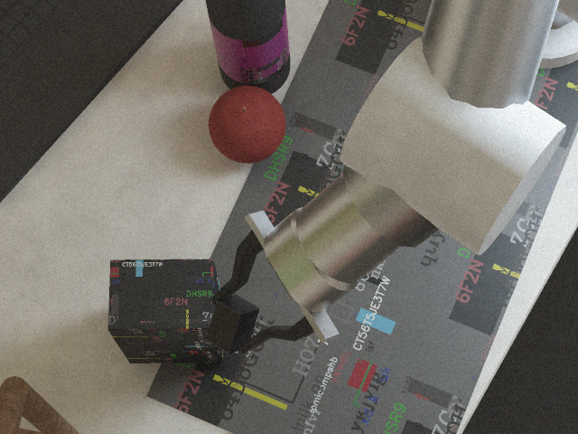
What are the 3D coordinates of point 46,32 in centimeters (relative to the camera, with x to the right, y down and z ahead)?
(-25.9, -19.7, 162.9)

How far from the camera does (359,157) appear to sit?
1.063m

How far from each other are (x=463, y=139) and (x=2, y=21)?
2.485ft

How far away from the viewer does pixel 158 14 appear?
5.350 ft

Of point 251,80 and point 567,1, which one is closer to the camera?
point 567,1

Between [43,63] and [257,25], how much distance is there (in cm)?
29.2

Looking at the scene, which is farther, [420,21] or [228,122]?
[420,21]

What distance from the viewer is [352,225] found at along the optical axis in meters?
1.101

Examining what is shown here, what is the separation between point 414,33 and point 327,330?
1.794 ft

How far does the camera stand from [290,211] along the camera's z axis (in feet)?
5.156

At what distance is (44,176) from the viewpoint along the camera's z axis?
5.229 ft

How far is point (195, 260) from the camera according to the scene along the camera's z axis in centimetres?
140.3

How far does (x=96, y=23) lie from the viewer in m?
1.630

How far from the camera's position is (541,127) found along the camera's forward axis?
3.401 feet

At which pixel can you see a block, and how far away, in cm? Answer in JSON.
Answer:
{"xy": [232, 323], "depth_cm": 120.7}

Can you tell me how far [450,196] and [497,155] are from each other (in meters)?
0.043

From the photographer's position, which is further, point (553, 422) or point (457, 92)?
point (553, 422)

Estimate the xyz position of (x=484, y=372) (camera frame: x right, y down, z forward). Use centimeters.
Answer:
(19.5, 15.4, 151.7)
